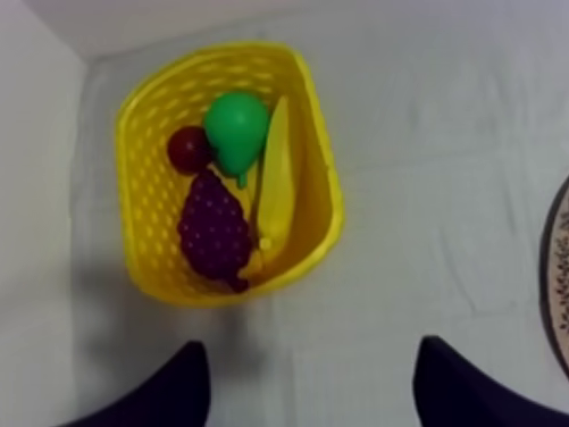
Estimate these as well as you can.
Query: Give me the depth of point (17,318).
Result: Roughly 39.1 cm.
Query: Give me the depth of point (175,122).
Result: Roughly 43.7 cm.
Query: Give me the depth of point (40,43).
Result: Roughly 44.4 cm.
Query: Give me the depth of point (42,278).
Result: Roughly 43.6 cm.
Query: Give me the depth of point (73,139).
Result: Roughly 51.6 cm.
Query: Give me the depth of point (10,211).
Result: Roughly 39.6 cm.
